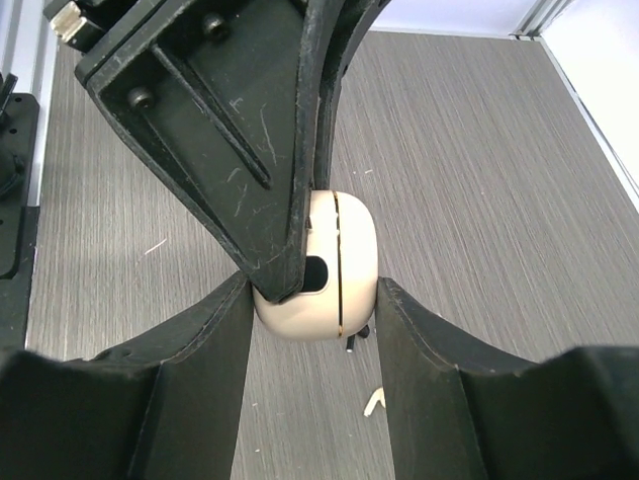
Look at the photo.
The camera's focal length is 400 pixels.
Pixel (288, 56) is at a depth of 0.112 m.
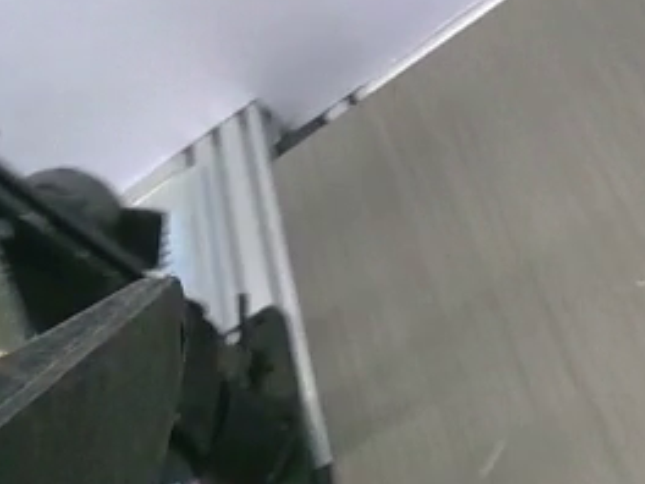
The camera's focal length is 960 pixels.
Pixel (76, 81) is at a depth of 0.775 m.
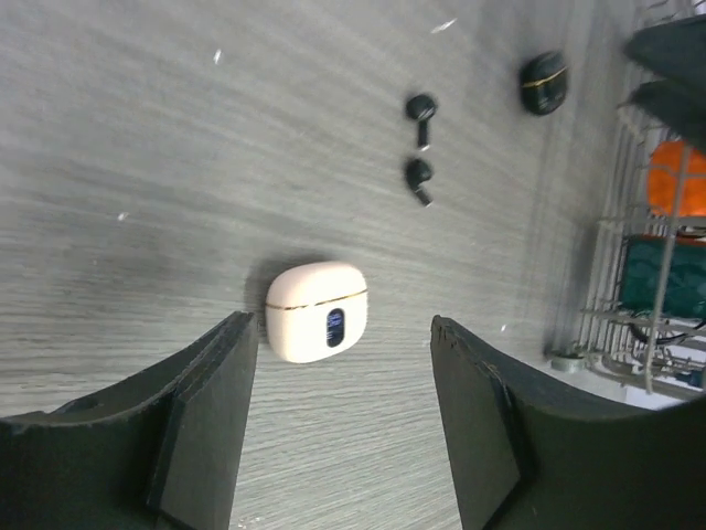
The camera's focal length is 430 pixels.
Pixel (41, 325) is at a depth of 0.140 m.
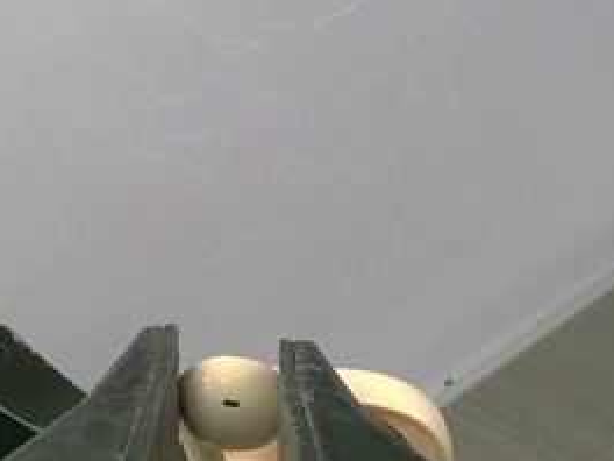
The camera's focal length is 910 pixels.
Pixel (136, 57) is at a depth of 0.592 m.
